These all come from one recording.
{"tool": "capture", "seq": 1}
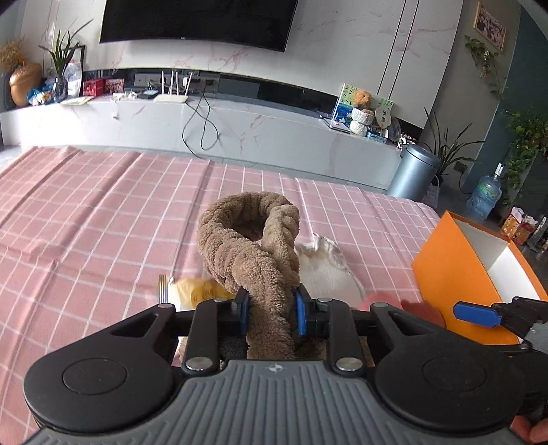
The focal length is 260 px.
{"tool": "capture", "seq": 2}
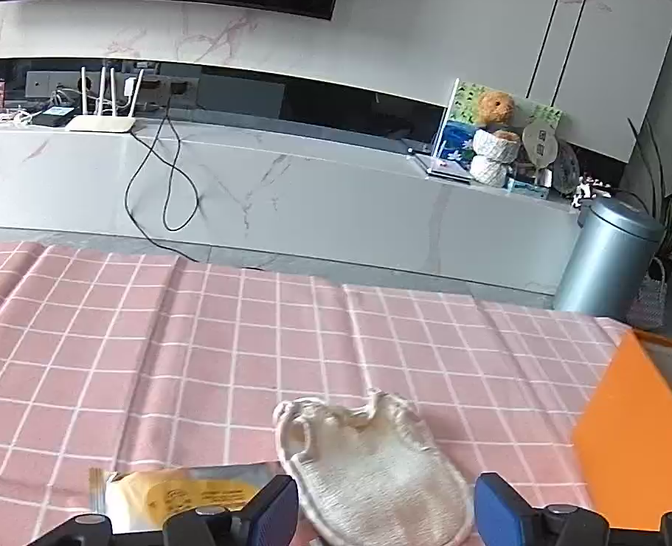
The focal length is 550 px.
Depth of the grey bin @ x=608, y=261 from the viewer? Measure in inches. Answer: 59.4 inches.
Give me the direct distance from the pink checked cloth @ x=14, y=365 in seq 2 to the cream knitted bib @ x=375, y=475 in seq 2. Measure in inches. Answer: 11.8 inches.
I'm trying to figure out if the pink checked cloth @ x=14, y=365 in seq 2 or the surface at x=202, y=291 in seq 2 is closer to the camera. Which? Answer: The pink checked cloth @ x=14, y=365 in seq 2.
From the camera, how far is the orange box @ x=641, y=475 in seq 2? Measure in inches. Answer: 12.6 inches.
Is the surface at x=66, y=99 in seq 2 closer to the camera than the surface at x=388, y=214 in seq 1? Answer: Nope.
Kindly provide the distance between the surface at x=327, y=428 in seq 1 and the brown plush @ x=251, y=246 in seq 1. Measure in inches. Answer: 4.6 inches.
